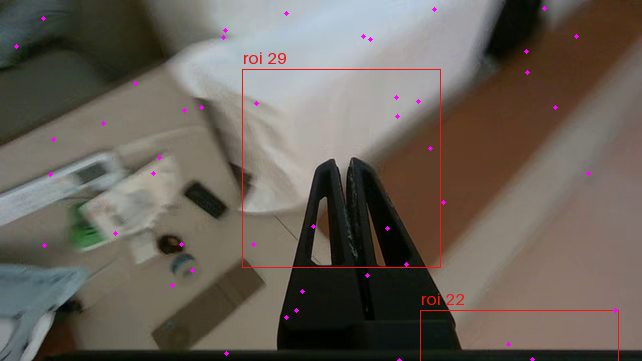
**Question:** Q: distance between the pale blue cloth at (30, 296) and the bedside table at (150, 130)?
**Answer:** about 13.4 in

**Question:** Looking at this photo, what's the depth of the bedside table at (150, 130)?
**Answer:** about 23.4 in

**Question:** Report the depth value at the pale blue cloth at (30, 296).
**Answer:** about 21.2 in

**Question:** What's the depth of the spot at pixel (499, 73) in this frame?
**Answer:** about 47.1 in

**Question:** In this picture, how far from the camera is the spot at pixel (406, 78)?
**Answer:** about 31.8 in

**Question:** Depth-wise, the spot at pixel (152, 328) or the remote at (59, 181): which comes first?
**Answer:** the remote at (59, 181)

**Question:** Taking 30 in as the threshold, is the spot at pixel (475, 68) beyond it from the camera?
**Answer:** yes

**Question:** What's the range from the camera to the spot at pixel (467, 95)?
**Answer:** about 45.0 in

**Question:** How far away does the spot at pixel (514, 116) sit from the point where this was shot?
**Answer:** about 42.3 in

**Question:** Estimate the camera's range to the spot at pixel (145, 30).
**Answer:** about 37.9 in

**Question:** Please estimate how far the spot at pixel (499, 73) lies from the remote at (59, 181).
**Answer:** about 52.8 in

